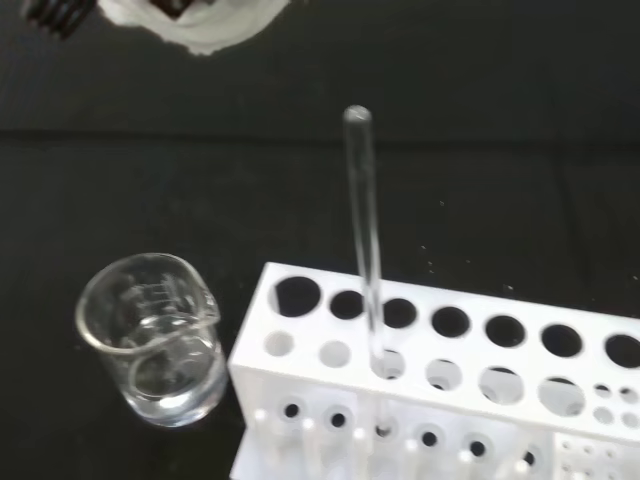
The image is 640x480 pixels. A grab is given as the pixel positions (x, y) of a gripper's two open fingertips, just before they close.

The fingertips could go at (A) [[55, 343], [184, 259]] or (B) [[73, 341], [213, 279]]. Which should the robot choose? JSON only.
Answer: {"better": "B", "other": "slips"}

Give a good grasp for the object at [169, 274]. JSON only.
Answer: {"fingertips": [[76, 365], [225, 294]]}

